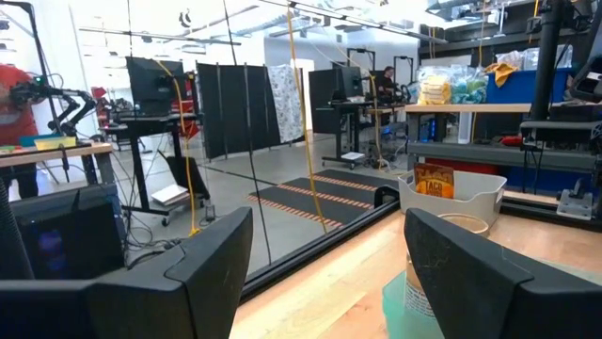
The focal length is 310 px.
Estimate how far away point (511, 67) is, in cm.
184.8
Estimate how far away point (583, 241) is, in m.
0.513
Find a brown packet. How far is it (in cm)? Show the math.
Location: (434, 175)
Edges: (415, 177), (453, 183)
Apparent size = √((453 - 415)² + (183 - 177)²) = 38 px
Real size ≈ 7.3 cm
Depth = focal length · real size / apparent size = 310 · 7.3 / 38 = 59.6 cm
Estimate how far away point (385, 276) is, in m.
0.443
